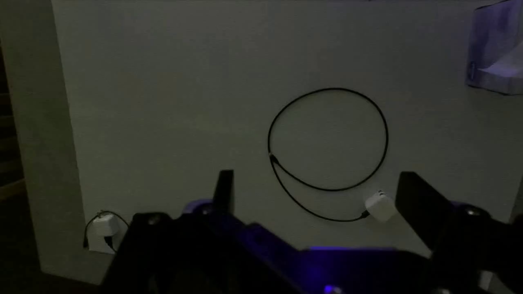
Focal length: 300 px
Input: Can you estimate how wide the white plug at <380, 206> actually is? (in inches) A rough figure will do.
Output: approximately 2 inches
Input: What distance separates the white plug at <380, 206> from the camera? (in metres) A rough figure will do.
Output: approximately 0.56 metres
